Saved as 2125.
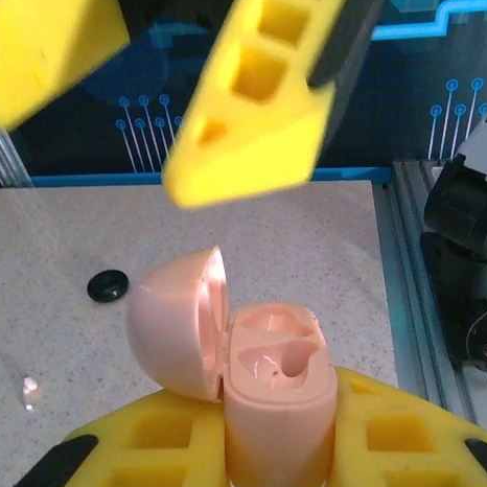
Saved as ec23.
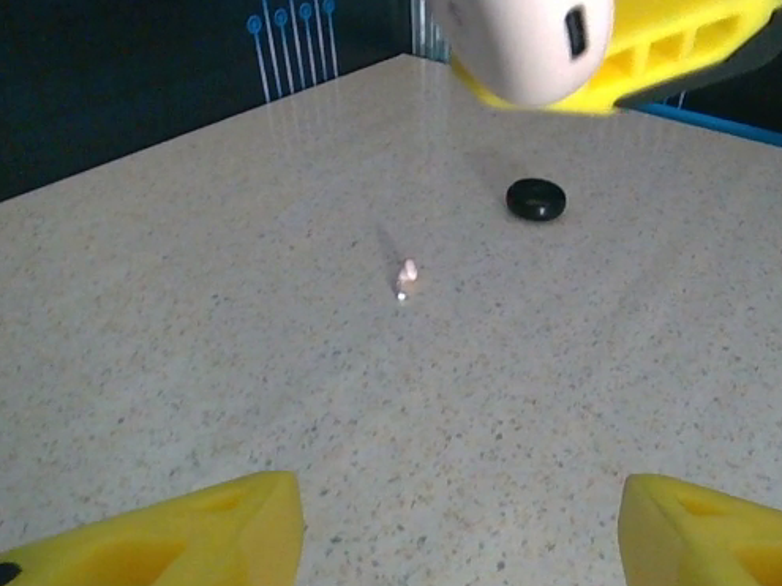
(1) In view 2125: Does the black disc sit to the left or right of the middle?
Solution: left
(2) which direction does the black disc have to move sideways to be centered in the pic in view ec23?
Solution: left
